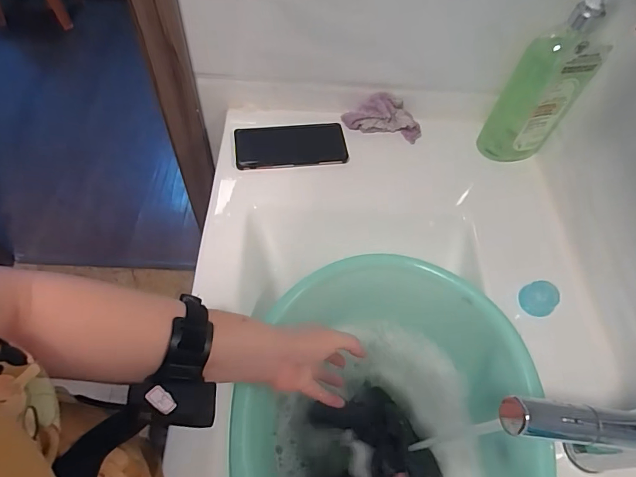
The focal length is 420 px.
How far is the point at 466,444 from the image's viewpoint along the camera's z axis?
540 millimetres

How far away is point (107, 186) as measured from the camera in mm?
1777

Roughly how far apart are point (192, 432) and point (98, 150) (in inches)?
67.84

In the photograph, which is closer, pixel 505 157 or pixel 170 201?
pixel 505 157

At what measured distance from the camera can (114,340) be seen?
13.44 inches

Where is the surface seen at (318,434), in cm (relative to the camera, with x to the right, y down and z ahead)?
(0.0, 25.3, 53.9)

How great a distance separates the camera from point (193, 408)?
35.4cm

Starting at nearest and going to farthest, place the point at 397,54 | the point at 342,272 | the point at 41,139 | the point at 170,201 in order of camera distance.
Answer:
1. the point at 342,272
2. the point at 397,54
3. the point at 170,201
4. the point at 41,139

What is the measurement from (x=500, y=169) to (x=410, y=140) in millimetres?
152

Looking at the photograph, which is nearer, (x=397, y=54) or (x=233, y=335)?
(x=233, y=335)

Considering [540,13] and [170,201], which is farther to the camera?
[170,201]

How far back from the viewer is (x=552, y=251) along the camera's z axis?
0.563 m

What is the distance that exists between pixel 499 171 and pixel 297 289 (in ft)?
1.265

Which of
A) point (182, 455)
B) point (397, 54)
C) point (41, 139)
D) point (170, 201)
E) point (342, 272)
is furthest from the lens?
point (41, 139)

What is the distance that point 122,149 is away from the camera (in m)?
1.794

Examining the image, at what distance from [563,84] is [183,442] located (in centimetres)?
63.4

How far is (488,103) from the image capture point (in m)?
0.677

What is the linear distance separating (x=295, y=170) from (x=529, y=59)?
0.359 meters

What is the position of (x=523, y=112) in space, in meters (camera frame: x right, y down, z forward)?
(0.299, -0.184, 0.611)

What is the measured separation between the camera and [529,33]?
1.968 ft

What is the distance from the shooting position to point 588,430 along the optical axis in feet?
1.085

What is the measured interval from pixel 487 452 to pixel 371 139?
0.475 m

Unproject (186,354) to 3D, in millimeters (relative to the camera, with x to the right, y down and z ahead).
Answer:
(-113, 100, 362)
